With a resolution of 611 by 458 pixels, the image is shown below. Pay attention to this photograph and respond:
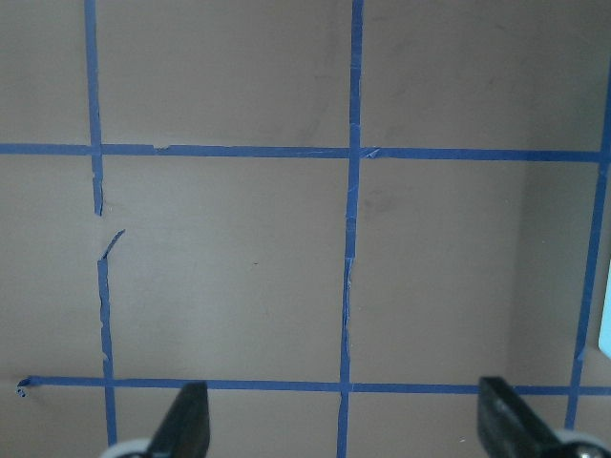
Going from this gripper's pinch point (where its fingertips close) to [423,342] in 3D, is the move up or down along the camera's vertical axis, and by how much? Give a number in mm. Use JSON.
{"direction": "down", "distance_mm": 59}

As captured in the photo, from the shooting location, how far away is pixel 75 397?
18.37 inches

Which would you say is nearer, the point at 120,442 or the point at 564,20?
the point at 564,20

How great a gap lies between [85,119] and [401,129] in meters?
0.299

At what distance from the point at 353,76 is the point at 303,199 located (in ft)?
0.406

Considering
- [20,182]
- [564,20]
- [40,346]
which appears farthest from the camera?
[40,346]

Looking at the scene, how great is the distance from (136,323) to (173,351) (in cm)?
4.7

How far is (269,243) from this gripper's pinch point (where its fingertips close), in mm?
284

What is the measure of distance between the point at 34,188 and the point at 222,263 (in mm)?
196

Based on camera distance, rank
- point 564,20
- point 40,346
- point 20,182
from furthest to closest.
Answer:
point 40,346, point 20,182, point 564,20

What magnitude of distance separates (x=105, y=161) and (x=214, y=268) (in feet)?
0.479

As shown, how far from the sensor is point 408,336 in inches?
17.74

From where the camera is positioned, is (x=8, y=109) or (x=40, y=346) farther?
(x=40, y=346)

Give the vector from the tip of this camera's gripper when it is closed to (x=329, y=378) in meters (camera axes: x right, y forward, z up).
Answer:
(0.009, 0.300, -0.099)

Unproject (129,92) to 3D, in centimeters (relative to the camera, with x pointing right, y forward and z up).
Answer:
(-17.0, 41.2, 12.5)

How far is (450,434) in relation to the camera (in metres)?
0.469

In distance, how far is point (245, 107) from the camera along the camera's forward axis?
0.413 meters

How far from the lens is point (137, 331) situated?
0.453 meters

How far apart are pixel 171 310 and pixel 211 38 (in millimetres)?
266

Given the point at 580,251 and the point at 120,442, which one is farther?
the point at 120,442

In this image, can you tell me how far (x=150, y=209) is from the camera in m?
0.431

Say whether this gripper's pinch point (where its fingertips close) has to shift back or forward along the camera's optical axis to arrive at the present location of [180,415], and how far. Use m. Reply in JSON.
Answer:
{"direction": "back", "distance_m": 0.038}

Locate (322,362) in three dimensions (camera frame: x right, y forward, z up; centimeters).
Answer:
(1.1, 45.7, -14.1)

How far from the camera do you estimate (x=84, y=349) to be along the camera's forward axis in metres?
0.457

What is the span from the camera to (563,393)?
45.9cm

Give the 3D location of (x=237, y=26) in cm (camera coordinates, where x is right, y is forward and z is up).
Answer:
(-6.7, 40.1, 18.2)

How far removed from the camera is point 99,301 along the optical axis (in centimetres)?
44.8
